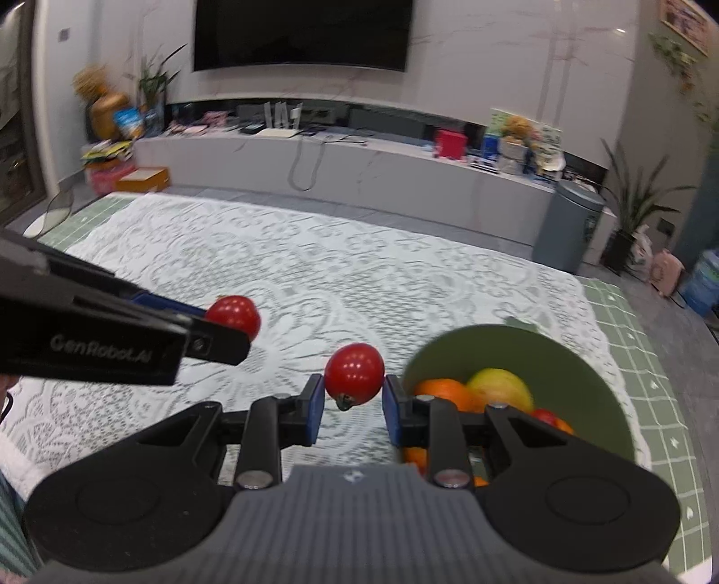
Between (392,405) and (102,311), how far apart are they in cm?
10.0

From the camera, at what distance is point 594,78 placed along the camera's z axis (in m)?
1.089

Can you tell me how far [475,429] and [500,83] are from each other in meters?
1.765

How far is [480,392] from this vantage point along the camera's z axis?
0.241 metres

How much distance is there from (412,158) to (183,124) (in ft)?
4.832

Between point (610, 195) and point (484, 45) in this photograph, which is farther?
point (610, 195)

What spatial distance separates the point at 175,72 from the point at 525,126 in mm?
2025

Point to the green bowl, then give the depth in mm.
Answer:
(597, 386), 221 mm

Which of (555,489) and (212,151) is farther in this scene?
(212,151)

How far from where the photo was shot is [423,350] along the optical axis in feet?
0.768

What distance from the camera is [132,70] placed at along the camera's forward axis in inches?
57.73

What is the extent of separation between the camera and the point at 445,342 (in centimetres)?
25.0

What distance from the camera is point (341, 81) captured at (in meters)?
1.450

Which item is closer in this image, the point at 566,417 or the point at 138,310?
the point at 138,310

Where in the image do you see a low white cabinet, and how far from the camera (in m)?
(341, 165), 1.493 m

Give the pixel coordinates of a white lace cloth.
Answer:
(314, 269)

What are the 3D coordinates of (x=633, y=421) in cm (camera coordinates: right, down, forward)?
(32.5, 13.8, 27.3)

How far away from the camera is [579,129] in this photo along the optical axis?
1290 millimetres

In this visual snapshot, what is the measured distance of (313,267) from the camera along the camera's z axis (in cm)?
44.6

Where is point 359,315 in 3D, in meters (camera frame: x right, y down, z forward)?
(0.006, 0.014, 0.381)
